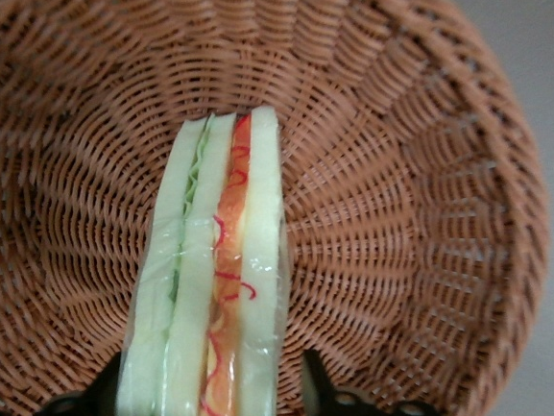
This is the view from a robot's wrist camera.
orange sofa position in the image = Orange sofa not visible.
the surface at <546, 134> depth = 19.9 cm.
